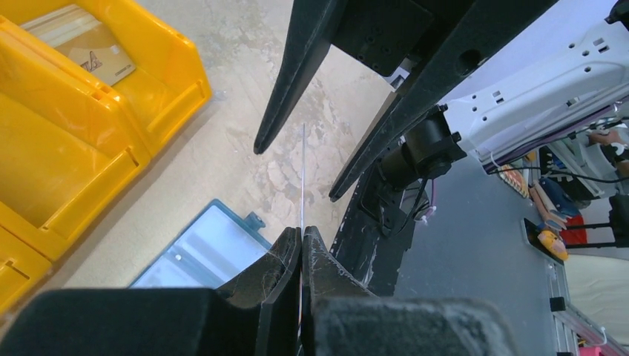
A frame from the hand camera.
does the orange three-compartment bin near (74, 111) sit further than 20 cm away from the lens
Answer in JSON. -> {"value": true}
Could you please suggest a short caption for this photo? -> Robot grippers above a cluttered workspace
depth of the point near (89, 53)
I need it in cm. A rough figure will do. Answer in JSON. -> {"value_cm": 33}
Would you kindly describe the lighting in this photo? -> Bright and fairly even
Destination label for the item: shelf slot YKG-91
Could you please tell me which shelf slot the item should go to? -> The item should go to shelf slot YKG-91.
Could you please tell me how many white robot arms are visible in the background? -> There is one white robot arm visible.
